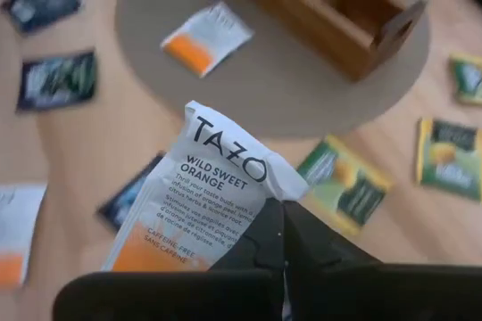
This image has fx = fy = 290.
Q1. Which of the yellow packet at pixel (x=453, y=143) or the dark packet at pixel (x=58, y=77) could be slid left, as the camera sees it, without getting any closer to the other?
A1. the dark packet

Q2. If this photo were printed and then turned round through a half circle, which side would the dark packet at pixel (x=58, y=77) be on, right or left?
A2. right

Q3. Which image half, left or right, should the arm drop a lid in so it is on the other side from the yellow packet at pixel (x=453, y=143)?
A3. left

